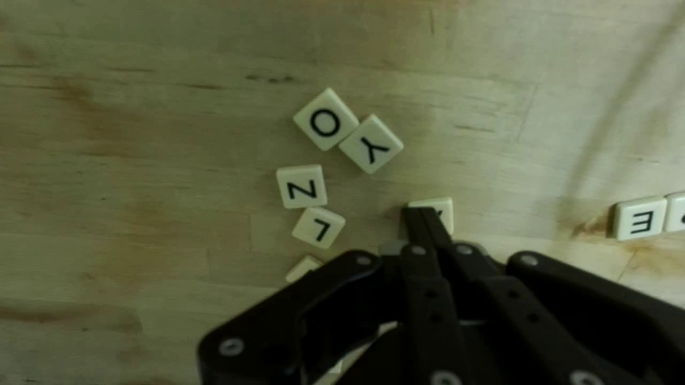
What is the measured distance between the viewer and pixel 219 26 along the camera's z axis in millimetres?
135

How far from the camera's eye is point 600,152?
0.158m

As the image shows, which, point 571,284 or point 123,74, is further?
point 123,74

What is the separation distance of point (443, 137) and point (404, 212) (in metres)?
0.034

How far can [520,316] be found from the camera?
8.9 cm

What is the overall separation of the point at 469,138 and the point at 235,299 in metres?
0.142

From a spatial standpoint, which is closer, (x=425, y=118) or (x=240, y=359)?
(x=240, y=359)

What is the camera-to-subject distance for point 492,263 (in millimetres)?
122

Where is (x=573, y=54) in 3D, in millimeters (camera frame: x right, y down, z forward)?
(80, -49, 138)

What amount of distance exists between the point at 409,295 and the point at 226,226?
0.365 feet

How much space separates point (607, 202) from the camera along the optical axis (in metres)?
0.170

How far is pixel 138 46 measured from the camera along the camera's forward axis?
139 millimetres

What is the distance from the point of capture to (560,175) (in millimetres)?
164

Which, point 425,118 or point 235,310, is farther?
point 235,310

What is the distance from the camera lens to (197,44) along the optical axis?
138mm

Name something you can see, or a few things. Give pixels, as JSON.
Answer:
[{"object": "cream tile", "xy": [444, 216]}]

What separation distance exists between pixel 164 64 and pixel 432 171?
110 millimetres

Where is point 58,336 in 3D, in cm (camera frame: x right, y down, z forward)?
(-16.6, 8.2, 22.7)
